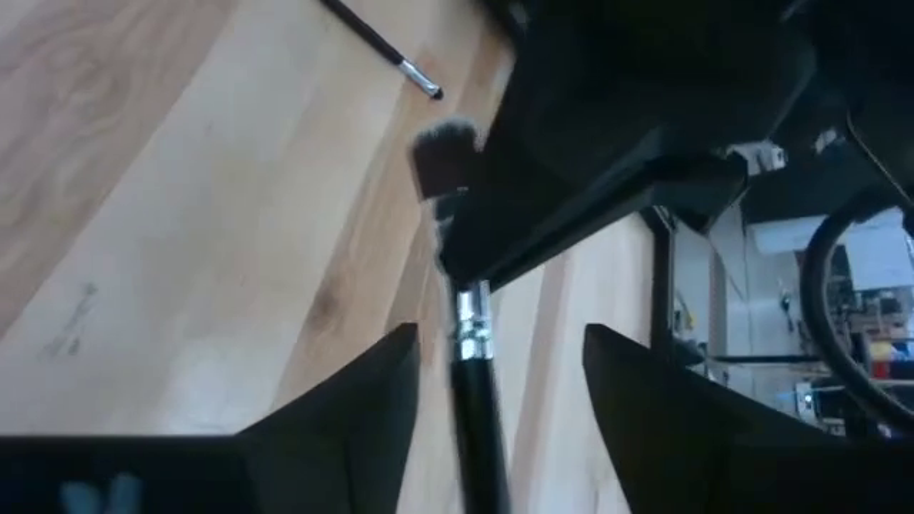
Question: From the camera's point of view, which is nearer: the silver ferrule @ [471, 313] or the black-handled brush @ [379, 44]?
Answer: The silver ferrule.

